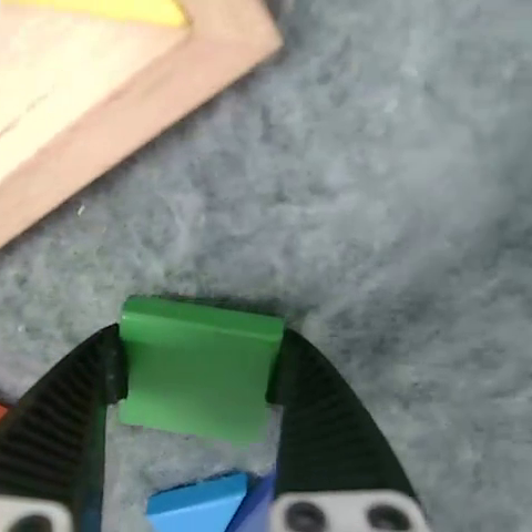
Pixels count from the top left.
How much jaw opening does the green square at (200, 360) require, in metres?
That'd be about 0.033 metres.
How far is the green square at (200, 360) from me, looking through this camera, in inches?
4.5 inches, roughly.
